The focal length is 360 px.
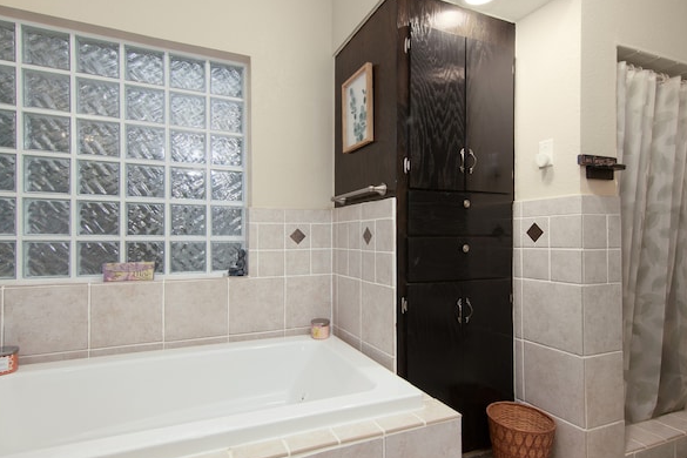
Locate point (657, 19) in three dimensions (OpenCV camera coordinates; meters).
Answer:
(1.48, -0.99, 1.70)

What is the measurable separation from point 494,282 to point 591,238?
1.48ft

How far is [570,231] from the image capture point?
4.95ft

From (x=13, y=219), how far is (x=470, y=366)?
2212 millimetres

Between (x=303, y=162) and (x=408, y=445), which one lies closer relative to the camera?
(x=408, y=445)

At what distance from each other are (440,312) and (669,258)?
1.22 metres

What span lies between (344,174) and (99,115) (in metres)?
1.27

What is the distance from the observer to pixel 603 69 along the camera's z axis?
155 cm

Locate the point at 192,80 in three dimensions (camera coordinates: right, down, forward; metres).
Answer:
(-0.84, -0.82, 2.05)

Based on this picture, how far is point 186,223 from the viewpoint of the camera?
2011 millimetres

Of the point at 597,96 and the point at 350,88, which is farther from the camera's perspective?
the point at 350,88

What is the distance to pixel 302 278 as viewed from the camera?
214 centimetres

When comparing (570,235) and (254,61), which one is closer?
(570,235)

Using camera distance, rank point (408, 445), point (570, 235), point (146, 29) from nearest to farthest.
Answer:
point (408, 445), point (570, 235), point (146, 29)

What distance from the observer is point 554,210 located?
159 cm

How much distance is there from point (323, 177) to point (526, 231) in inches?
45.4

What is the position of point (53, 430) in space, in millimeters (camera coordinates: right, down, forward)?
(-1192, 830, 1507)

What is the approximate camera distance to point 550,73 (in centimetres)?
163

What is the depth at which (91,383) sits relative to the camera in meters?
1.60

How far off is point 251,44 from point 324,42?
0.44 metres

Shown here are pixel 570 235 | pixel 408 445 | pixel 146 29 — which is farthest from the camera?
pixel 146 29

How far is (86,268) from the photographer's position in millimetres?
1811

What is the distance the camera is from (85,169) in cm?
182
